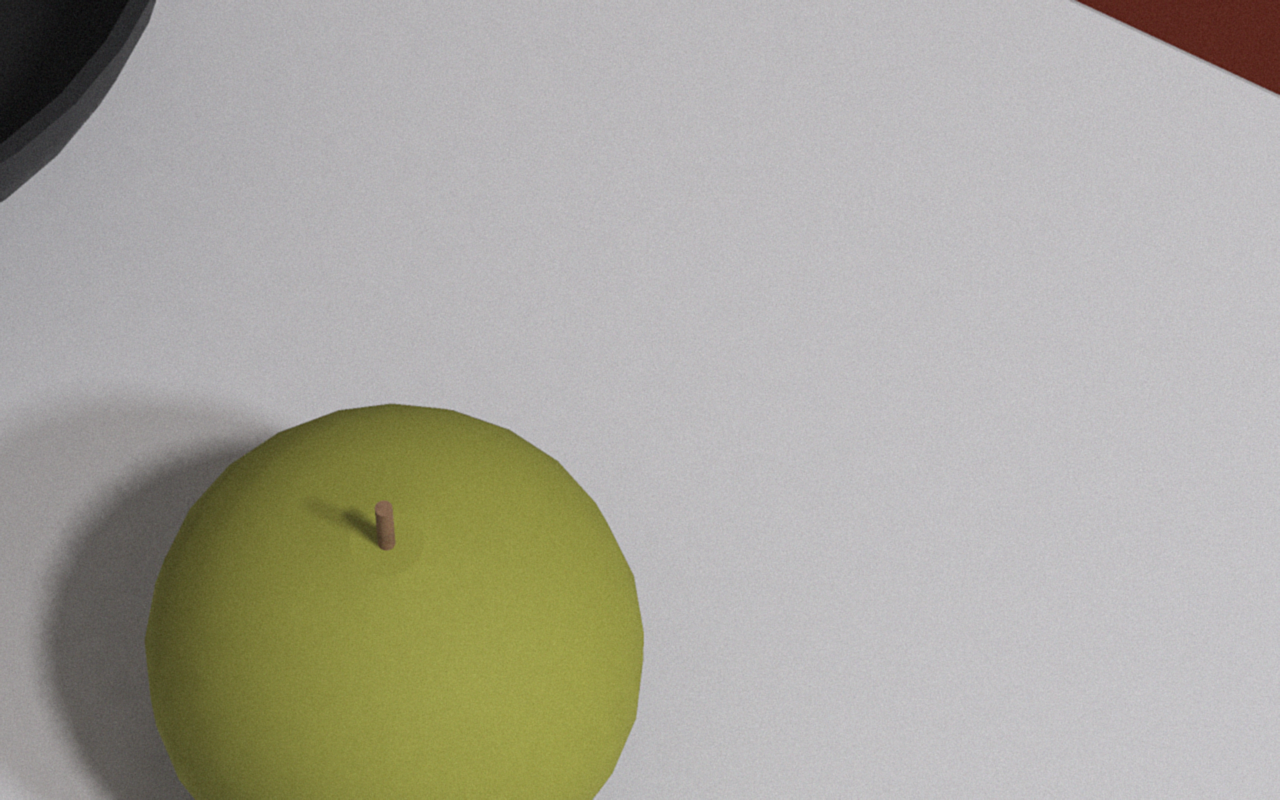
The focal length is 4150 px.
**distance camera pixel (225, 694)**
23.1 in

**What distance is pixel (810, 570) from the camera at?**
26.0 in

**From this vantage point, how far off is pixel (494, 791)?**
23.1 in

